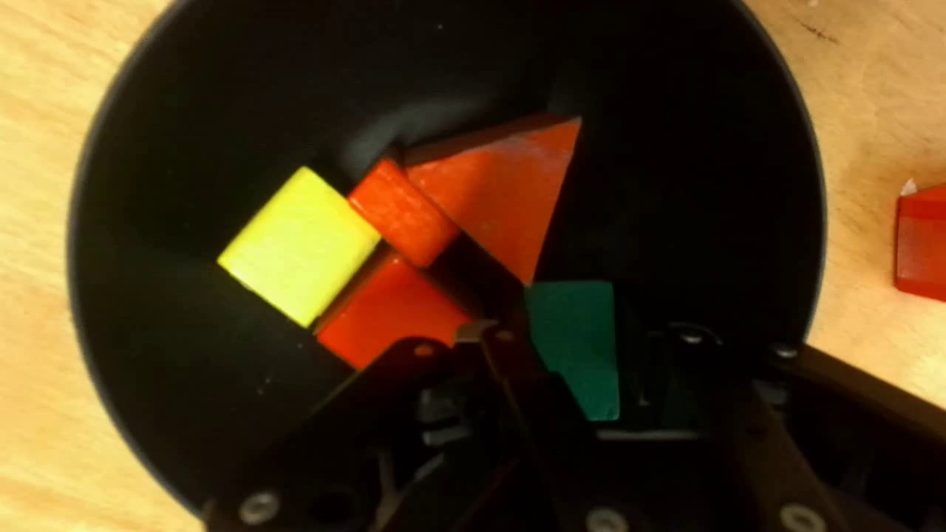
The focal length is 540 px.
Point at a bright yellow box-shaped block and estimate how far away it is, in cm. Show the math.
Position in the image: (304, 244)
Edge pixels: (261, 296), (344, 198)
Size in the image = √((344 - 261)² + (296 - 198)²) = 128 px
True size ≈ 3.5 cm
Distance from the camera = focal length · true size / size in the image = 540 · 3.5 / 128 = 14.8 cm
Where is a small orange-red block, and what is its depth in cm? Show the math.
Position in the image: (409, 220)
Edge pixels: (365, 176), (440, 251)
Size in the image = √((440 - 365)² + (251 - 176)²) = 106 px
True size ≈ 2.7 cm
Distance from the camera = focal length · true size / size in the image = 540 · 2.7 / 106 = 13.8 cm
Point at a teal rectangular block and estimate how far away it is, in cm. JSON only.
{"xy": [570, 305], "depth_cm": 15.9}
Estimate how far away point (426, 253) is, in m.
0.145
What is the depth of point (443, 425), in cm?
11.9
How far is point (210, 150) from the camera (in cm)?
13.2
